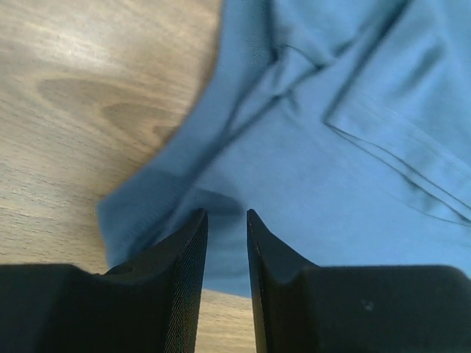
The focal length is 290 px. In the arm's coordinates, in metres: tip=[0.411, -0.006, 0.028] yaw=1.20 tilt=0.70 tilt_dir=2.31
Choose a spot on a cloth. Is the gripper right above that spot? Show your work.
Cloth: pixel (327, 125)
Spot straight below the gripper: (218, 203)
Gap right in the picture ≈ 0.064 m
Gap up in the picture ≈ 0.041 m
Picture right, in the arm's axes = (cos(yaw), sin(yaw)) = (cos(1.20), sin(1.20)) = (0.362, 0.932)
Picture up, in the arm's axes = (-sin(yaw), cos(yaw)) = (-0.932, 0.362)
Move = gap right × picture right + gap up × picture up = 0.064 × (0.362, 0.932) + 0.041 × (-0.932, 0.362) = (-0.015, 0.074) m
Target = tip + move = (0.411, -0.006) + (-0.015, 0.074) = (0.396, 0.068) m
Length of the move = √((-0.015)² + 0.074²) = 0.076 m
Lined up (within 0.02 m)? 0.076 ≥ 0.02, so no
